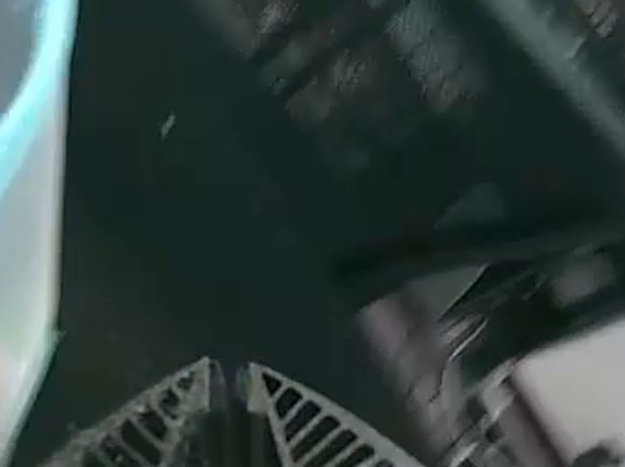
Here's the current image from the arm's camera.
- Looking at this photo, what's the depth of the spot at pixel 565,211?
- 46.9 cm
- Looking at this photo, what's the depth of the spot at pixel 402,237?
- 54.2 cm
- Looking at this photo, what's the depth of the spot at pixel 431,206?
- 52.0 cm
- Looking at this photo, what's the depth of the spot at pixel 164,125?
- 46.0 cm
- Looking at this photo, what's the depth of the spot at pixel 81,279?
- 38.0 cm
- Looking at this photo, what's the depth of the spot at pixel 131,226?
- 41.4 cm
